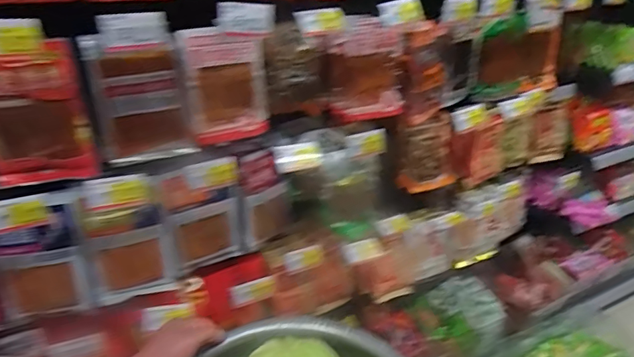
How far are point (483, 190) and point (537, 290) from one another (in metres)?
0.523

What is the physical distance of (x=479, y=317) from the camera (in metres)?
1.751

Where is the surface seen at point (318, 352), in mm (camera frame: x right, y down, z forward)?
(2, 183, 509)

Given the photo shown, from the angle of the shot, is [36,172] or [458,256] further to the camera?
[458,256]

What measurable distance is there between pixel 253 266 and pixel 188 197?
1.029ft

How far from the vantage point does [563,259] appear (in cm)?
207.4

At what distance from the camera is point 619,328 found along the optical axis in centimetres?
243.1

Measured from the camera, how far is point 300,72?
124.2 cm

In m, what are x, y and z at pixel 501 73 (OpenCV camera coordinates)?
(0.589, -0.333, 1.549)

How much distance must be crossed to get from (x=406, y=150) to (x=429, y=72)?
269 mm

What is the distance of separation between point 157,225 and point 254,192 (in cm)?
26.7

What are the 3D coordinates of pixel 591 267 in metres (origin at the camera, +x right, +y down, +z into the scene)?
(1.113, 0.358, 1.964)

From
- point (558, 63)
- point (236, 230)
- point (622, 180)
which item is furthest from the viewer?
point (622, 180)

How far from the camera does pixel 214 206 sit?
3.999 feet

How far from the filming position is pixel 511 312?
177.9 cm

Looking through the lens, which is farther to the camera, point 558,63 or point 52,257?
point 558,63

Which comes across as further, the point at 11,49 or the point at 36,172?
the point at 36,172

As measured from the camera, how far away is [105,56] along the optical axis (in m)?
0.929

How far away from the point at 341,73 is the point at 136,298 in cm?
75.5

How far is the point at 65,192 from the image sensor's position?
1.013 metres

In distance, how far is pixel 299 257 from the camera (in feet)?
4.390

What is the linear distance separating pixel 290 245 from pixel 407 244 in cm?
38.4

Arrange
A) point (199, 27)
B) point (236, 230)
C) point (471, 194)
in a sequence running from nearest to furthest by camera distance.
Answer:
point (199, 27) < point (236, 230) < point (471, 194)
